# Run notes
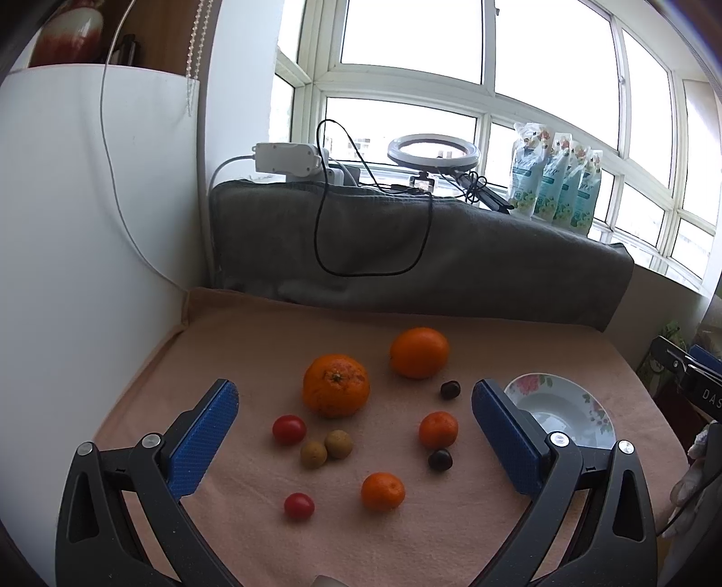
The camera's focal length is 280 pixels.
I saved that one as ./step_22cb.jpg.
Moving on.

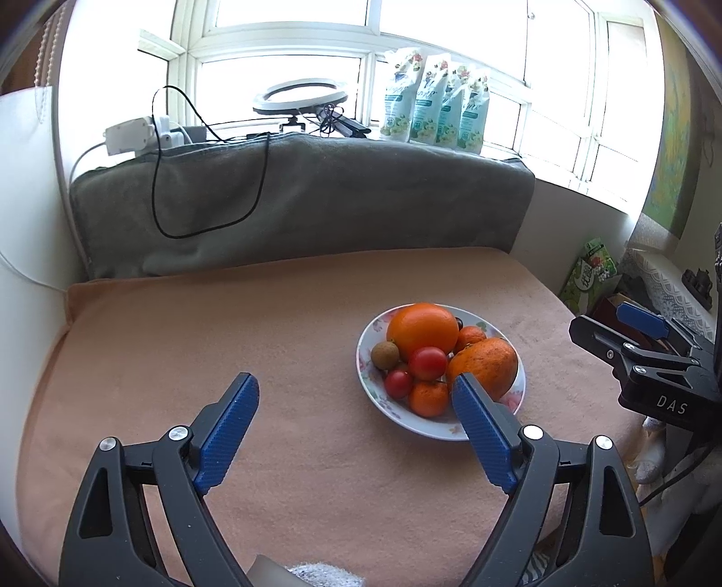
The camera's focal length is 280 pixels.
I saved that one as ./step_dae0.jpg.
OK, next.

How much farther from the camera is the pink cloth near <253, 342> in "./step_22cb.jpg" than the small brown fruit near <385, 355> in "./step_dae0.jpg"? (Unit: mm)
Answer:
125
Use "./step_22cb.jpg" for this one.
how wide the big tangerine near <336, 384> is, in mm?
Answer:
71
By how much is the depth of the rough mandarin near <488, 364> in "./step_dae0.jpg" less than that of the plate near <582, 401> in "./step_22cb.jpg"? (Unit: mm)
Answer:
61
